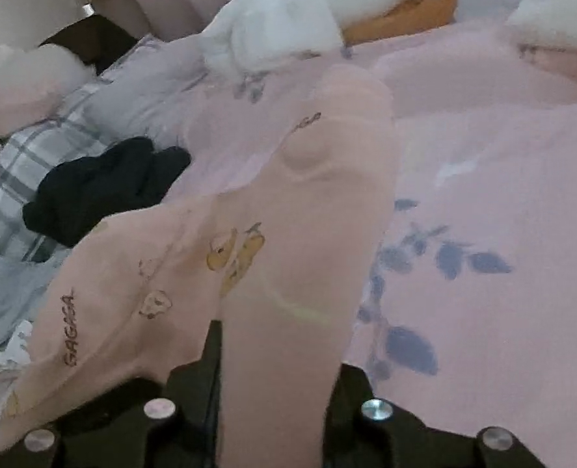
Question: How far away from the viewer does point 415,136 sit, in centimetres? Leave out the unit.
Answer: 50.0

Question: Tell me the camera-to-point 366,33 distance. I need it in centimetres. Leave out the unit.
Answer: 64.7

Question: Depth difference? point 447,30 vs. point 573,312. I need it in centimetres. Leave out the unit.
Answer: 33.4

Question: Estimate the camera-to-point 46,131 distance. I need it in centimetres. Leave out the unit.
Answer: 82.4

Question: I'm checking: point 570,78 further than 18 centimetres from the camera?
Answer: Yes

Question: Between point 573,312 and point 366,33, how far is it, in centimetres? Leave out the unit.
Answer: 59.3

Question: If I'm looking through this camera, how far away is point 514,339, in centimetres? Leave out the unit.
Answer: 24.5

